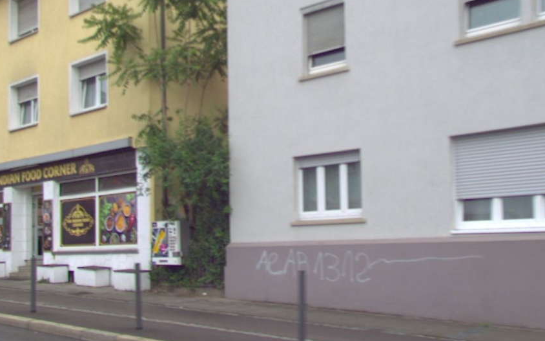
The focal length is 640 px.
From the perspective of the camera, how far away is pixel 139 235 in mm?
16433

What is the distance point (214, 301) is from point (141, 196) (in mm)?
2857

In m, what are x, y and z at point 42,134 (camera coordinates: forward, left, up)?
(19.63, 6.86, 1.02)

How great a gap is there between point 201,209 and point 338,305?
488 cm

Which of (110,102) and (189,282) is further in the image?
(110,102)

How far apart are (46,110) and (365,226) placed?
1162cm

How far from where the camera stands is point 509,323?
32.7 feet

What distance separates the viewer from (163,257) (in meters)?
15.3

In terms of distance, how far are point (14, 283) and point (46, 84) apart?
5.87 meters

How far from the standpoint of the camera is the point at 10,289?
17278mm

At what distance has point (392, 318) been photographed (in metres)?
11.3

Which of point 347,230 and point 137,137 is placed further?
point 137,137

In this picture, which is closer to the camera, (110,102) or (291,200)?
(291,200)

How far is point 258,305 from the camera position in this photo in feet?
43.3

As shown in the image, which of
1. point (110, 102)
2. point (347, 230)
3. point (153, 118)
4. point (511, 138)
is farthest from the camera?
point (110, 102)

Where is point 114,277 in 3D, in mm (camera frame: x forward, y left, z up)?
(16994, 4144, -2754)

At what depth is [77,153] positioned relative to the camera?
18057 mm

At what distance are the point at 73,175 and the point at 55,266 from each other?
267cm

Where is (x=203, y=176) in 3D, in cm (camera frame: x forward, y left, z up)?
(1411, 151, -15)

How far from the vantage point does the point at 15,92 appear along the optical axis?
21271 millimetres

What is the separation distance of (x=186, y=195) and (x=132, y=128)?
2433mm

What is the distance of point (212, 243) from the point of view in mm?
14671

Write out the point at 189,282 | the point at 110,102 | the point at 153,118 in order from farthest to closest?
the point at 110,102
the point at 153,118
the point at 189,282
